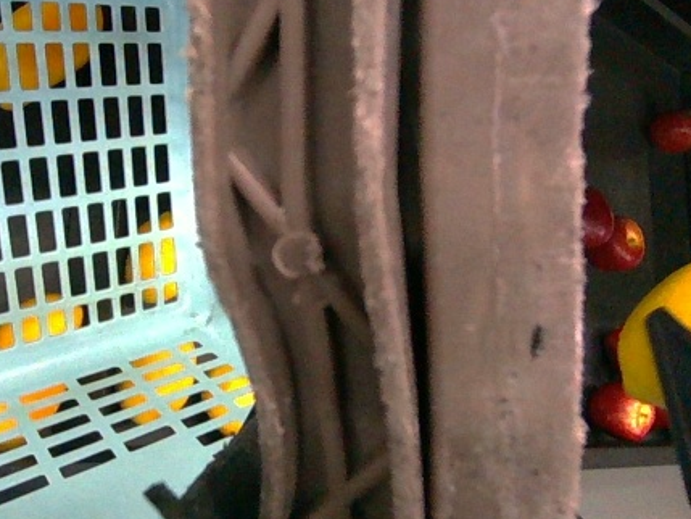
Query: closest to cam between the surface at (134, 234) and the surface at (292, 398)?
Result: the surface at (292, 398)
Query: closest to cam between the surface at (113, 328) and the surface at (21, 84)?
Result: the surface at (21, 84)
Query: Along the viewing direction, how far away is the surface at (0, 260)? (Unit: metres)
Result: 0.293 metres
